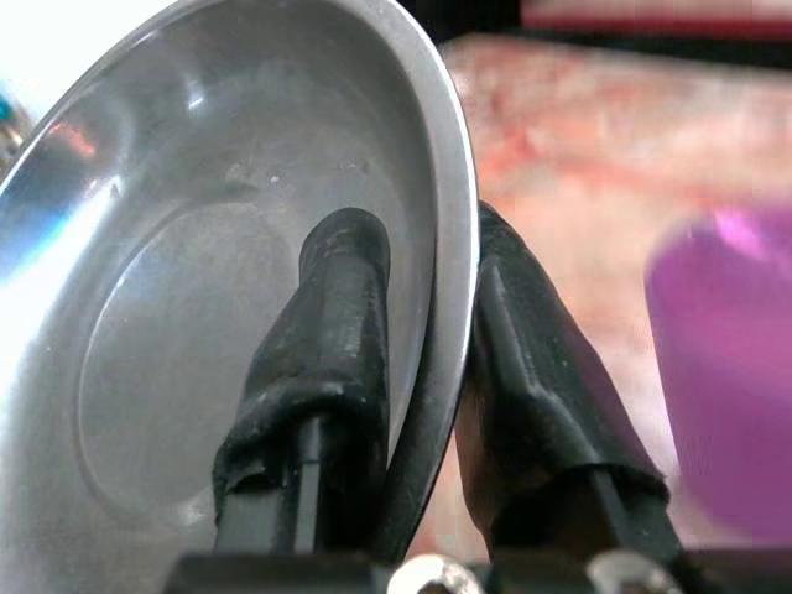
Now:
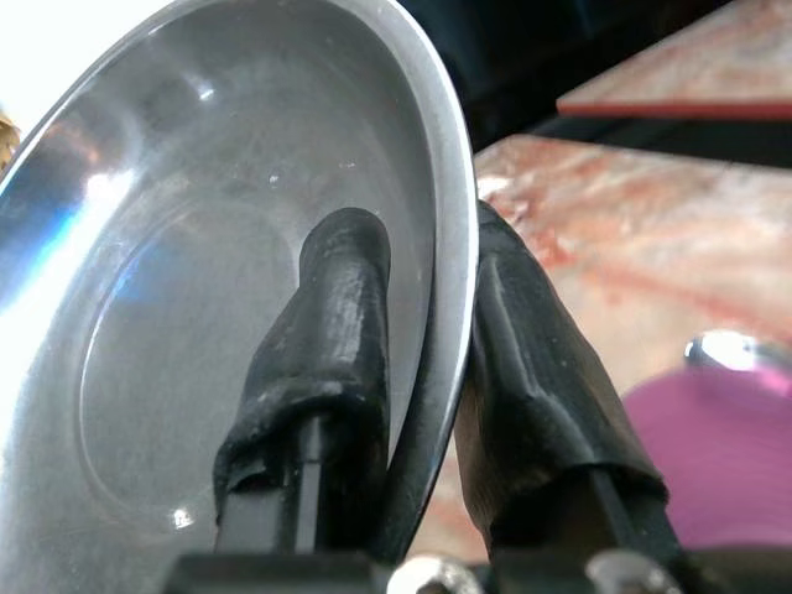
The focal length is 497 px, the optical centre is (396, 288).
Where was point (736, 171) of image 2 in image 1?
[716, 80]
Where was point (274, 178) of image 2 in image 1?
moved
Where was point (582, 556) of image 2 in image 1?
on the gripper
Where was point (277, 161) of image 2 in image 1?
moved
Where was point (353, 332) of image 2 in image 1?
moved
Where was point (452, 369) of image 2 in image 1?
moved
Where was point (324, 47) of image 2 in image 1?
moved
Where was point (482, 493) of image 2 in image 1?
on the gripper
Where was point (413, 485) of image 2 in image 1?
on the gripper
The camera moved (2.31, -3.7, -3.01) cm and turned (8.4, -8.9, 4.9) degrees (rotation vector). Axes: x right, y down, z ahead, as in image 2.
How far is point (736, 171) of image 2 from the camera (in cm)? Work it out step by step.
Match in image 1: (716, 80)
Lens distortion: small
Without the rotation = (716, 80) rotated by (-8.4, 8.9, -4.9) degrees = (797, 112)
Shift in x = 797 - 736 = 61 px
Pixels from centre = 797 - 396 = 401 px
Depth = (focal length * move right - pixels from centre * move ahead) / shift = (497 * 2.31 - 401 * (-3.01)) / 61 = (1148.07 - (-1207.01)) / 61 = 2355.08 / 61 = 38.6 cm
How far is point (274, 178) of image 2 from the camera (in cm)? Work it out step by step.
Match in image 1: it moved, so can't triangulate
Depth: about 14.2 cm
